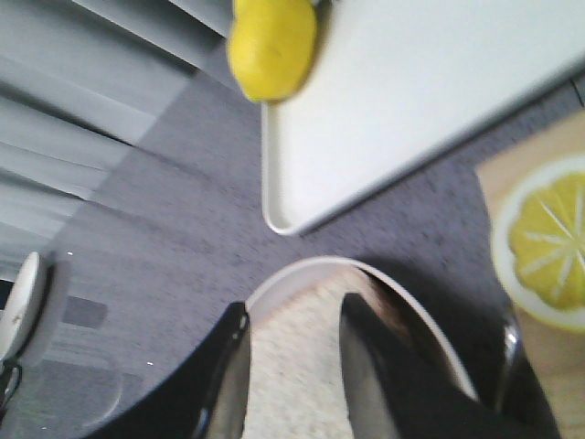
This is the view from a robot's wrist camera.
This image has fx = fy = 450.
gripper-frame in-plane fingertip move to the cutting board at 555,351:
right by 8.7 cm, down by 2.8 cm
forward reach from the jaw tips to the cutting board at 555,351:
3.0 cm
